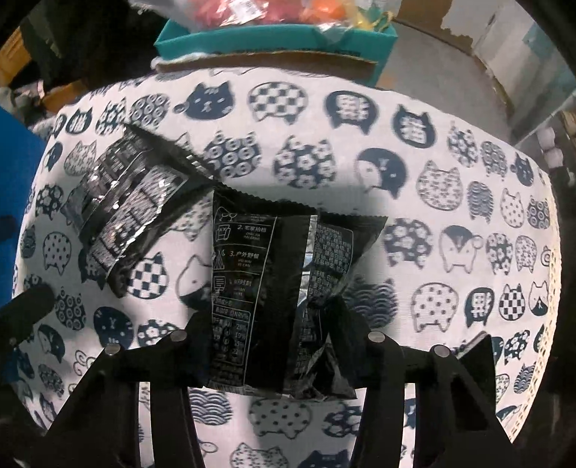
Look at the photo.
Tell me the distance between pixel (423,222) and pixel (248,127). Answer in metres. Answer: About 0.140 m, straight-line.
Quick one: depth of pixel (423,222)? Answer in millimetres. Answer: It's about 144 mm away.
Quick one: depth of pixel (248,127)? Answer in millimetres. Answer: I'd say 147 mm.
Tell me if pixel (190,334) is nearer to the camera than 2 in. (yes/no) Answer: no
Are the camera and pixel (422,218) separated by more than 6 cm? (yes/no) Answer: yes
